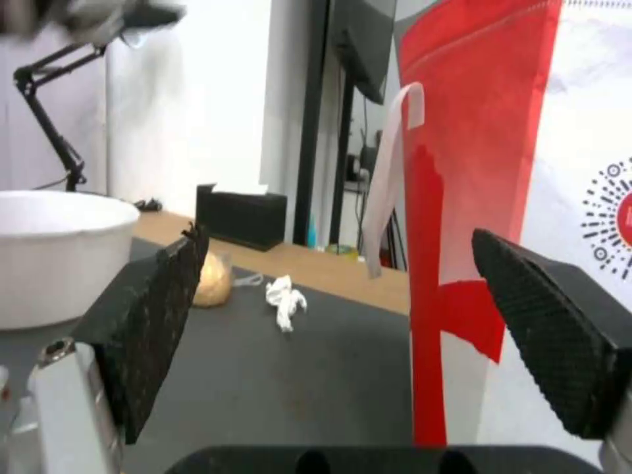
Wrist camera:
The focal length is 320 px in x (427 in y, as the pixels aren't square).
- The QR-like code at pixel (609, 216) — depth, in centimeters? Just the number.
= 14.8
- Give the depth of the surface at (297, 116) relative to the camera. Report lengths in centimeters. Just the number.
= 113.8
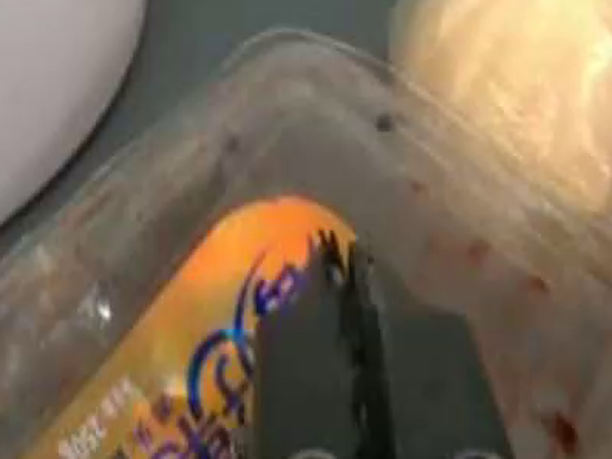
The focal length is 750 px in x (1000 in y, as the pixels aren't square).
- The surface at (125, 282) — depth, in centimeters? Just the number.
= 15.3
- Give the depth of the surface at (467, 294) relative to the camera. Report lengths in centimeters. Just the number.
= 15.7
